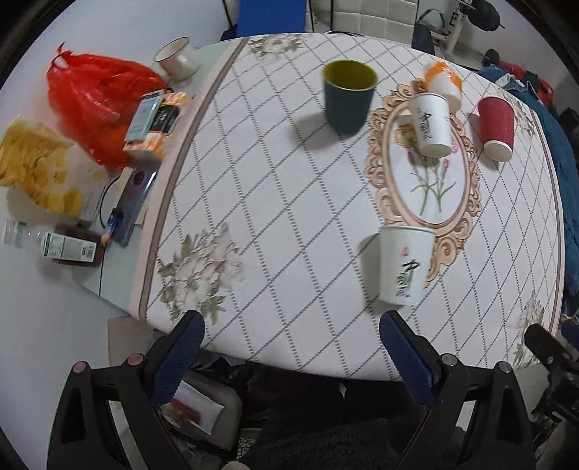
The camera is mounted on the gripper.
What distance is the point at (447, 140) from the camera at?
Roughly 253 mm.

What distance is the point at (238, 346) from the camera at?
Roughly 290 mm.

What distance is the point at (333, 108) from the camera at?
Roughly 275 mm.

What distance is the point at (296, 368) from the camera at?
Roughly 276 mm.

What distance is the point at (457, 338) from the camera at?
Roughly 248 mm.

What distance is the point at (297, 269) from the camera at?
Roughly 301 mm.

